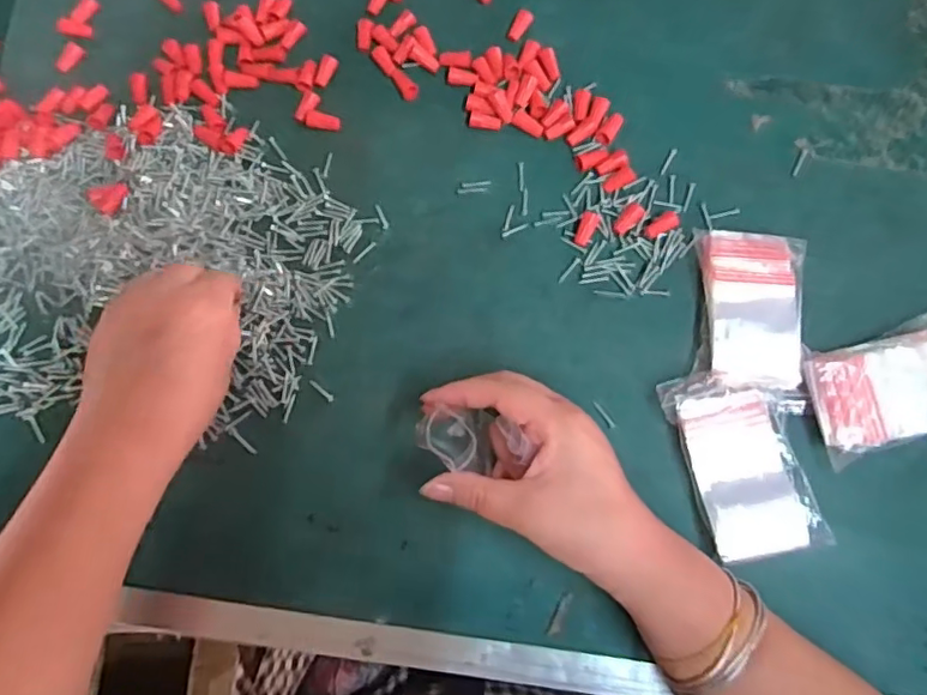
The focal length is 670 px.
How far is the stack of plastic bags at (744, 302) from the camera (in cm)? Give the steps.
Opposite edges: (751, 233), (748, 386)
Real size ≈ 9.6 cm
Apparent size = sqrt((751 - 748)^2 + (386 - 233)^2) = 153 px
Depth = focal length * real size / apparent size = 670 * 9.6 / 153 = 42.0 cm
